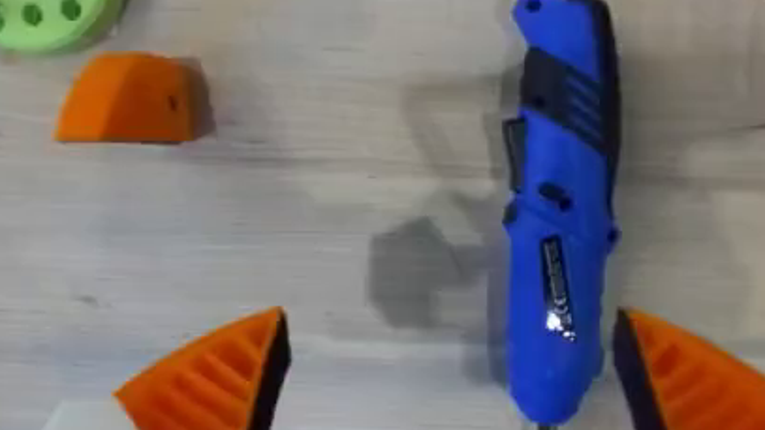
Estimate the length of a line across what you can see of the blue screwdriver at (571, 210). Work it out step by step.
Real size ≈ 4.9 cm
Edge pixels: (506, 209), (612, 211)
Size in pixels = √((612 − 506)² + (211 − 209)²) = 106 px
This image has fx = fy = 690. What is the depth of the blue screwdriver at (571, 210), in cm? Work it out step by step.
Distance from the camera = focal length × real size / size in pixels = 690 × 4.9 / 106 = 31.9 cm
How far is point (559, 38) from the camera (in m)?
0.302
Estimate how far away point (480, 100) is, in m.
0.343
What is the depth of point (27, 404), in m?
0.391
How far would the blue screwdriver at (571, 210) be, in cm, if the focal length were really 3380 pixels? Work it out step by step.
Distance from the camera = focal length × real size / size in pixels = 3380 × 4.9 / 106 = 156.2 cm
